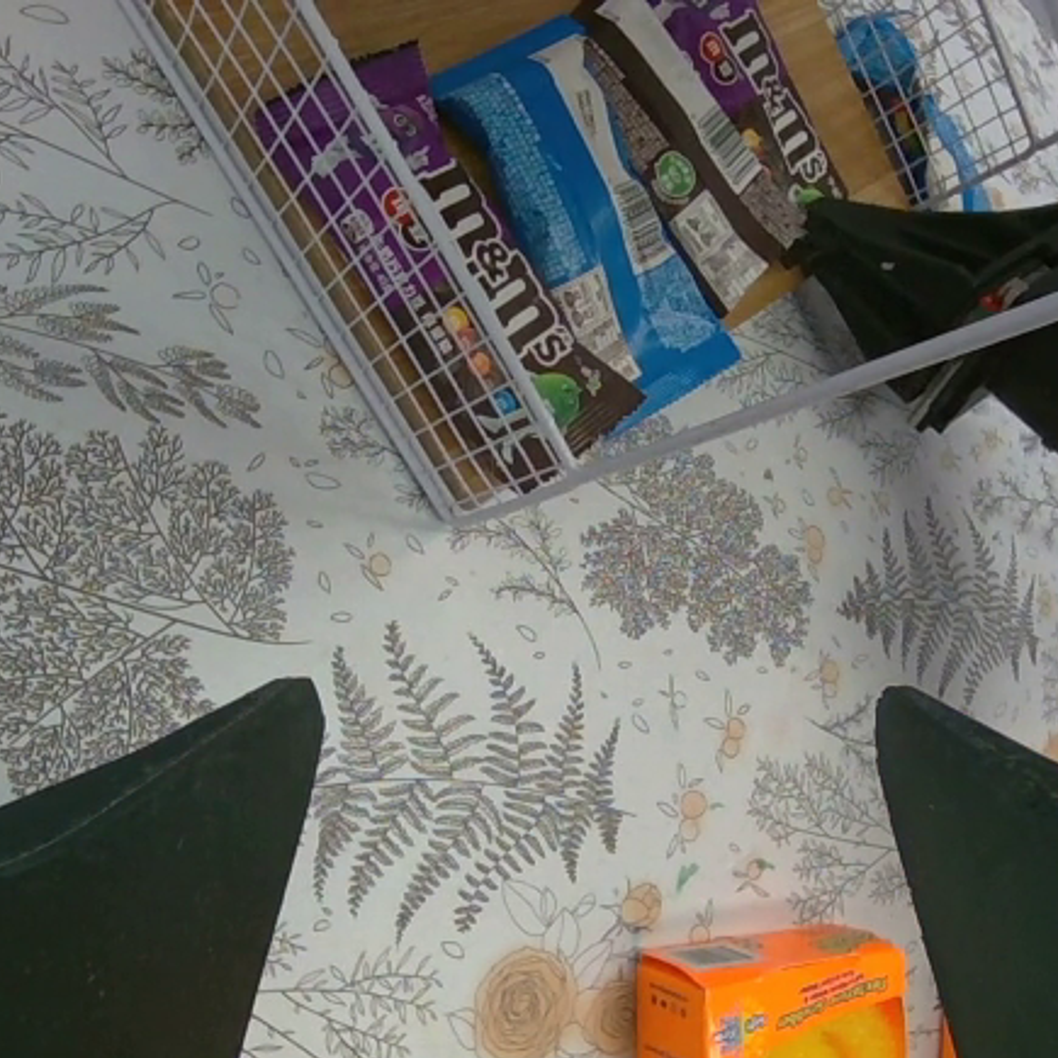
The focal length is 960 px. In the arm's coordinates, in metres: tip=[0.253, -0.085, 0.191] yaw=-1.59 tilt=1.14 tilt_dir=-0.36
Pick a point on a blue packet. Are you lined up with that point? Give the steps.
Blue packet: pixel (529, 98)
Spot straight below the gripper: (263, 718)
Gap right in the image ≈ 0.058 m
Gap up in the image ≈ 0.203 m
Image right, in the arm's axes = (cos(yaw), sin(yaw)) = (cos(-1.59), sin(-1.59)) = (-0.019, -1.000)
Image up, in the arm's axes = (-sin(yaw), cos(yaw)) = (1.000, -0.019)
Move = gap right × image right + gap up × image up = 0.058 × (-0.019, -1.000) + 0.203 × (1.000, -0.019) = (0.202, -0.062) m
Target = tip + move = (0.253, -0.085) + (0.202, -0.062) = (0.455, -0.147) m
Length of the move = √(0.202² + (-0.062)²) = 0.211 m
Lined up (within 0.02 m)? 0.211 ≥ 0.02, so no
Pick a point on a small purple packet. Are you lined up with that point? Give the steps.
Small purple packet: pixel (755, 86)
Spot straight below the gripper: (263, 718)
Gap right in the image ≈ 0.165 m
Gap up in the image ≈ 0.256 m
Image right, in the arm's axes = (cos(yaw), sin(yaw)) = (cos(-1.59), sin(-1.59)) = (-0.019, -1.000)
Image up, in the arm's axes = (-sin(yaw), cos(yaw)) = (1.000, -0.019)
Move = gap right × image right + gap up × image up = 0.165 × (-0.019, -1.000) + 0.256 × (1.000, -0.019) = (0.253, -0.170) m
Target = tip + move = (0.253, -0.085) + (0.253, -0.170) = (0.506, -0.255) m
Length of the move = √(0.253² + (-0.170)²) = 0.305 m
Lined up (within 0.02 m)? 0.305 ≥ 0.02, so no
